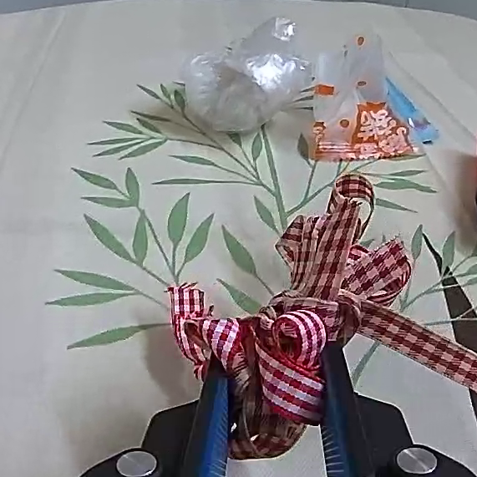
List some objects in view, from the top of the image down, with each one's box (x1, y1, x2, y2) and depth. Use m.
- clear plastic bag: [184, 18, 312, 132]; 0.229 m
- orange white plastic packet: [311, 36, 419, 161]; 0.237 m

